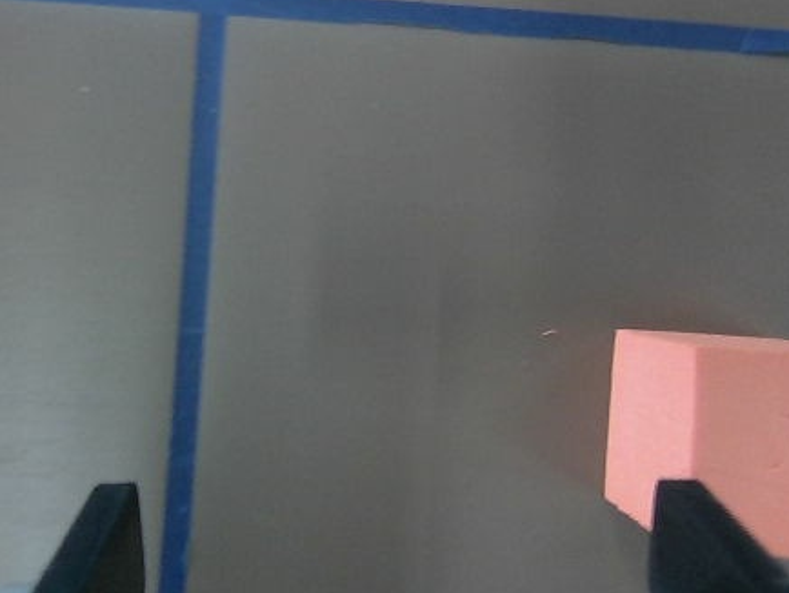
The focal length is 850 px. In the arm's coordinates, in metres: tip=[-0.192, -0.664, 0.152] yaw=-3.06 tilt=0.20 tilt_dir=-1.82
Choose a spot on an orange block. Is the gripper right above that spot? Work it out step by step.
Orange block: pixel (757, 417)
Spot straight below the gripper: (347, 403)
Error right in the image: about 0.118 m
Error up in the image: about 0.002 m
Image right, in the arm's axes = (cos(yaw), sin(yaw)) = (cos(-3.06), sin(-3.06)) = (-0.997, -0.082)
Image up, in the arm's axes = (-sin(yaw), cos(yaw)) = (0.082, -0.997)
Move = error right * image right + error up * image up = 0.118 * (-0.997, -0.082) + 0.002 * (0.082, -0.997) = (-0.117, -0.012) m
Goal = tip + move = (-0.192, -0.664) + (-0.117, -0.012) = (-0.309, -0.676) m
Length of the move = sqrt((-0.117)^2 + (-0.012)^2) = 0.118 m
Lined up (within 0.02 m)? 0.118 >= 0.02, so no
